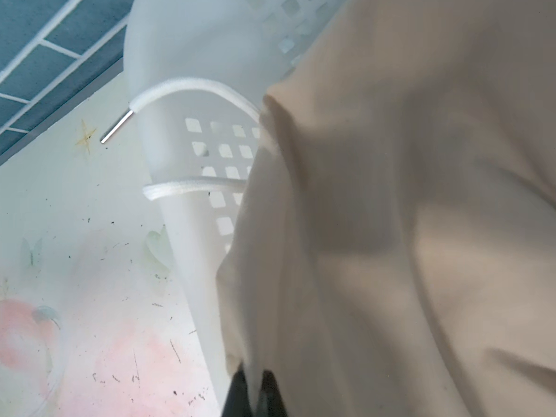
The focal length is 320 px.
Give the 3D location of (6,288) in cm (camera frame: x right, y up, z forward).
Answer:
(-32.4, -8.9, 35.0)

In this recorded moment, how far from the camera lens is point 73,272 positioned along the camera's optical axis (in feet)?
0.987

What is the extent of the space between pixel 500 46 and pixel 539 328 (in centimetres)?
11.0

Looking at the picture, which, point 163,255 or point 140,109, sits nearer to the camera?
point 140,109

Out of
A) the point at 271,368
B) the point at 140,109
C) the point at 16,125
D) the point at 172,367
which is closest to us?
the point at 271,368

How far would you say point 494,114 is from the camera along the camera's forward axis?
14.5 centimetres

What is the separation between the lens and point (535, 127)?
0.140m

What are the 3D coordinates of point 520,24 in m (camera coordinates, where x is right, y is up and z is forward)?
(0.097, 0.070, 0.136)

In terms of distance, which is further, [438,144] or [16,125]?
[16,125]

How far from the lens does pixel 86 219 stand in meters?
0.293

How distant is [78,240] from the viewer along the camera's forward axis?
11.72 inches

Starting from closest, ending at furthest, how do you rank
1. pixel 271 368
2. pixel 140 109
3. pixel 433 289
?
pixel 271 368
pixel 140 109
pixel 433 289

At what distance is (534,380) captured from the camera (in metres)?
0.144

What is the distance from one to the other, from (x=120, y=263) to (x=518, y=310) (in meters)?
0.274

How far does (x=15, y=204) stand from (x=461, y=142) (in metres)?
0.434

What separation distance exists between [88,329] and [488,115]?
13.49 inches

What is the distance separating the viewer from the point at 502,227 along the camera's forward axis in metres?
0.144

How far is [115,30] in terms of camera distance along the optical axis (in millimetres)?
262

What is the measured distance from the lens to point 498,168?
14.5cm

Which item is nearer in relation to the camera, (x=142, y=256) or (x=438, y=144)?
(x=438, y=144)

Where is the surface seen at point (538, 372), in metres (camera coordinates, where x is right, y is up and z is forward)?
(0.108, -0.064, 0.143)

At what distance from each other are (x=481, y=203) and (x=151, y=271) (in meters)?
0.230

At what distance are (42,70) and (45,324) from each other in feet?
0.800
